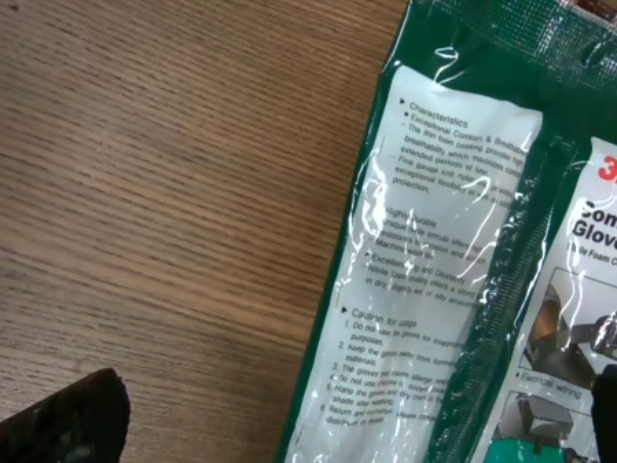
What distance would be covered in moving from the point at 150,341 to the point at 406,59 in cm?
12.4

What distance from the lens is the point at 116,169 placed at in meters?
0.147

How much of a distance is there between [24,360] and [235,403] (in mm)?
67

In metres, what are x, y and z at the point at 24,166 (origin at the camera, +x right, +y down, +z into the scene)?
(-0.085, -0.019, 0.145)

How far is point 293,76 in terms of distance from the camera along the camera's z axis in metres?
0.148

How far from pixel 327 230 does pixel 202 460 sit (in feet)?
0.299

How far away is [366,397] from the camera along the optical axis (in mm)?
145

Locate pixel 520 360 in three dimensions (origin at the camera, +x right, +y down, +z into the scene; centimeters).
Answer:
(7.6, 4.6, 15.1)

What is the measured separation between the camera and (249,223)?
0.151m

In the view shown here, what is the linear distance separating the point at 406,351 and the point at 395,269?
2.8 cm

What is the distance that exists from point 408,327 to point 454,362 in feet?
0.072

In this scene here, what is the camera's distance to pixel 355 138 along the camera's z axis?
0.495ft

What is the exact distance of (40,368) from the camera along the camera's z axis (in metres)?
0.151

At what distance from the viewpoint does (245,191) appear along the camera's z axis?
0.150m

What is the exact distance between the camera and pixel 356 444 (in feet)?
0.484

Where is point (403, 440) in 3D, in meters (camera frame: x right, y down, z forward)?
(0.033, 0.072, 0.151)

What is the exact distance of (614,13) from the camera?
0.499 feet

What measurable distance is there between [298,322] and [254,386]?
0.027m
